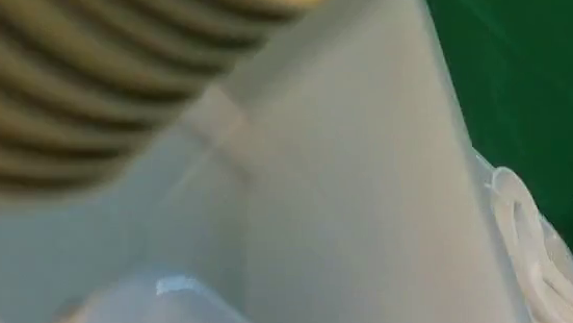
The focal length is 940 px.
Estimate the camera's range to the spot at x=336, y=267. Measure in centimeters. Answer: 45.9 cm
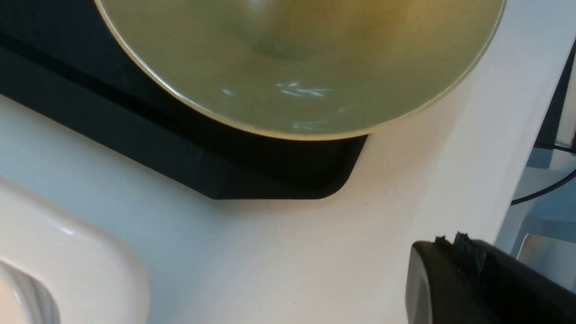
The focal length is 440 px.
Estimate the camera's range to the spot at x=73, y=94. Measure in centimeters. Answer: 24.9 cm
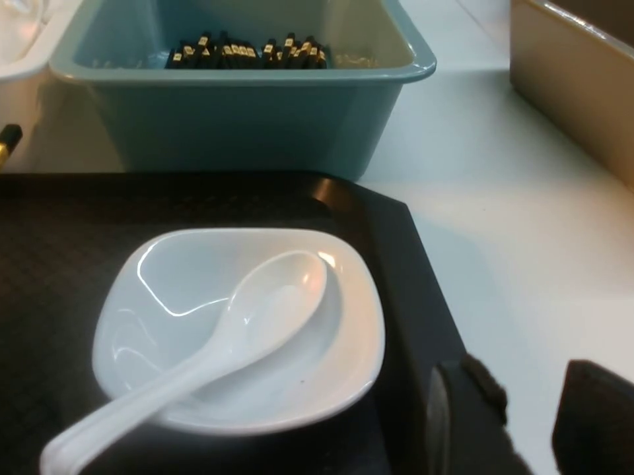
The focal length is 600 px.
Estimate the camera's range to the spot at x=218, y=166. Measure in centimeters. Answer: 40.1 cm
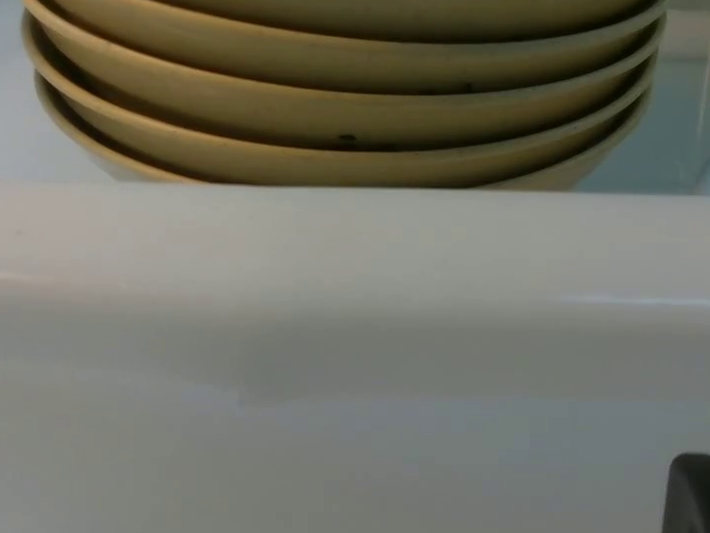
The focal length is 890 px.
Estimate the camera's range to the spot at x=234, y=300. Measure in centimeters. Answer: 11.9 cm
